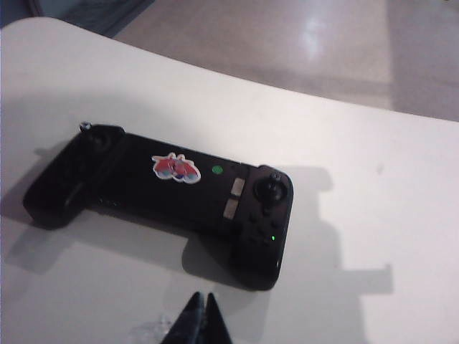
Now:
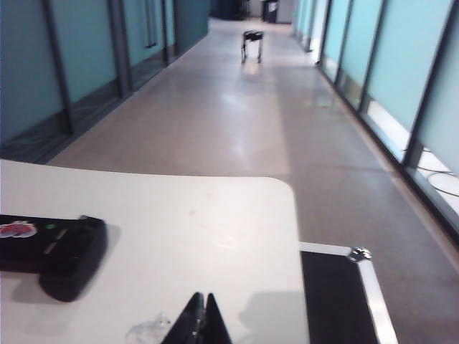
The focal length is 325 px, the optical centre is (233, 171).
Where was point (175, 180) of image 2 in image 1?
[343, 110]
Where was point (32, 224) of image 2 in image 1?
[193, 162]
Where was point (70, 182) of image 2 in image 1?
[210, 91]
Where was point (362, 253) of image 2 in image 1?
out of view
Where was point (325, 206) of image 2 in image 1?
hidden
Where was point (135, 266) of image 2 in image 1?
[327, 245]
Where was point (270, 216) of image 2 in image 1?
out of view
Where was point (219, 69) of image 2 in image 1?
out of view
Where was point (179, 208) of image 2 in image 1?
[360, 157]
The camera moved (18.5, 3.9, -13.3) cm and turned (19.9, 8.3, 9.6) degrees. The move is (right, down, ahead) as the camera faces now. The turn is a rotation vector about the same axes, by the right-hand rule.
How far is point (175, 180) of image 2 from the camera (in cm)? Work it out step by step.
Match in image 1: (343, 110)
Lens distortion: small
Corrected for the turn = (343, 110) rotated by (-19.9, -8.3, -9.6) degrees = (290, 211)
Disparity in x = 290 - 175 = 115 px
Pixels from centre = 290 - 233 = 57 px
Depth = (focal length · move right - pixels from centre · move ahead) / disparity = (325 · 18.5 - 57 · (-13.3)) / 115 = (6012.5 - (-758.1)) / 115 = 6770.6 / 115 = 58.9 cm
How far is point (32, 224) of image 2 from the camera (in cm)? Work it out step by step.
Match in image 1: (193, 162)
Lens distortion: small
Corrected for the turn = (193, 162) rotated by (-19.9, -8.3, -9.6) degrees = (149, 292)
Disparity in x = 149 - 32 = 117 px
Pixels from centre = 149 - 233 = -84 px
Depth = (focal length · move right - pixels from centre · move ahead) / disparity = (325 · 18.5 - (-84) · (-13.3)) / 117 = (6012.5 - 1117.2) / 117 = 4895.3 / 117 = 41.8 cm
